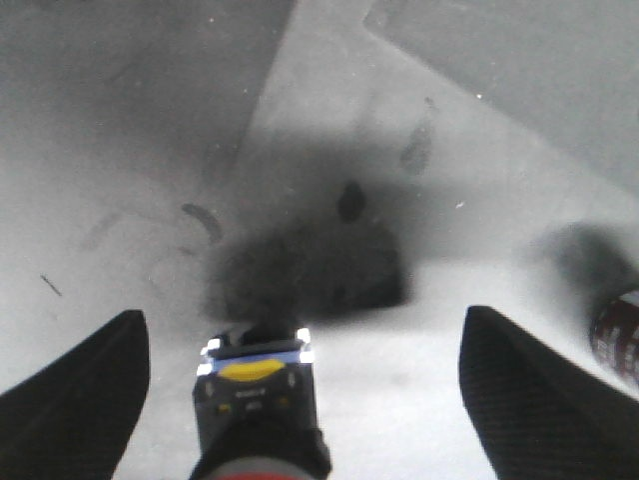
Input: please estimate depth for the spot at (332,30)
I need it in metres. Answer in a sentence.
Output: Relative to the camera, the spot at (332,30) sits at a depth of 0.143m.
Input: Work out how far the spot at (505,163) is from the spot at (332,30). I need it in metres. Answer in a sentence.
Output: The spot at (505,163) and the spot at (332,30) are 0.066m apart.
Input: the depth at the spot at (505,163)? I need it in metres. Answer in a sentence.
Output: As far as I can tell, the spot at (505,163) is 0.152m from the camera.
Input: how far away is the spot at (166,344) from the camera in this shot
I need it in metres. Answer in a sentence.
Output: The spot at (166,344) appears at a camera distance of 0.149m.
Input: i need the depth for the spot at (36,14)
I need it in metres. Answer in a sentence.
Output: Looking through the camera, the spot at (36,14) is about 0.135m away.
Input: Length of the straight line joining the spot at (309,337) and the spot at (166,344)? I need it in metres. Tell me briefly.
Output: Straight-line distance, the spot at (309,337) to the spot at (166,344): 0.043m.
